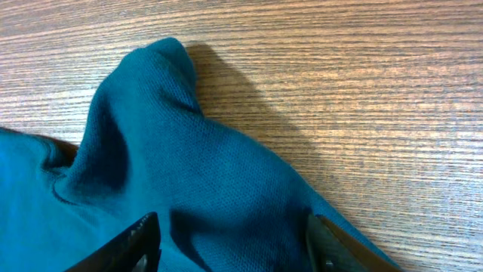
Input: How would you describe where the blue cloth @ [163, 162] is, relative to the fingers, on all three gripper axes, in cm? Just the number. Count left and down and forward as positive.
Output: 3.0, -2.1, 1.3
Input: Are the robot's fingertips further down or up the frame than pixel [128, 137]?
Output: down
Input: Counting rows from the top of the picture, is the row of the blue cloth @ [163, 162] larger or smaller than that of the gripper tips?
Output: smaller
